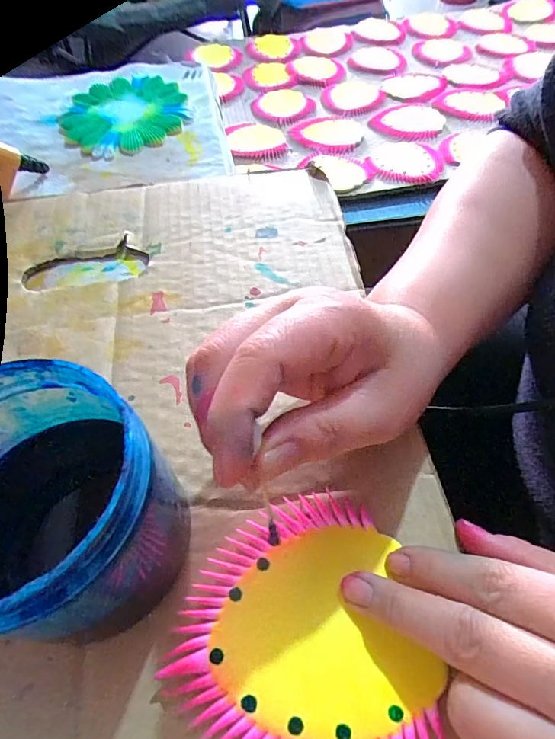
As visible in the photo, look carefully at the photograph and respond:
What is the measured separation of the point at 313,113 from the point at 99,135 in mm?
395

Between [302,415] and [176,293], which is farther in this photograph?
[176,293]

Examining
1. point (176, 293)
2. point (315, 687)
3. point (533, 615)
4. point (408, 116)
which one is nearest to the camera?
point (533, 615)

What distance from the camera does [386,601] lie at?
0.163 m

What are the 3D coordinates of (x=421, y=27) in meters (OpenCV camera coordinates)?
(0.284, -0.678, 0.866)

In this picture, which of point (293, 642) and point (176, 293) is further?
point (176, 293)

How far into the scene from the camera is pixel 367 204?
1.869 feet

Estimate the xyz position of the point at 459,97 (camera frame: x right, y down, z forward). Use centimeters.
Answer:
(29.1, -43.5, 70.1)

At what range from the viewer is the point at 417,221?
1.859 feet

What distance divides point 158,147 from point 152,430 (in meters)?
0.291

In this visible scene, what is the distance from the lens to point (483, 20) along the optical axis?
847mm

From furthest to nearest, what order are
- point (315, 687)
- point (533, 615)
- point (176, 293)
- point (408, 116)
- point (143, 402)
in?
point (408, 116)
point (176, 293)
point (143, 402)
point (315, 687)
point (533, 615)

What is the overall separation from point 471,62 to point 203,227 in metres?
0.764

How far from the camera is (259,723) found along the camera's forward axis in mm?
155

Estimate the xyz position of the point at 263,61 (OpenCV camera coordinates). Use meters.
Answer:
(-0.025, -0.552, 0.783)

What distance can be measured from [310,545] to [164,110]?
413 mm

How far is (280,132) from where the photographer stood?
2.134 feet

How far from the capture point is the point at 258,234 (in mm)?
316

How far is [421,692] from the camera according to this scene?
0.160 meters

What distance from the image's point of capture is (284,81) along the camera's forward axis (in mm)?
737

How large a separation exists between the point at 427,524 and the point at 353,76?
0.802 meters

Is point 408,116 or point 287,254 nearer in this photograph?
point 287,254

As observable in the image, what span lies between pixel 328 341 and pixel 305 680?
0.127 meters
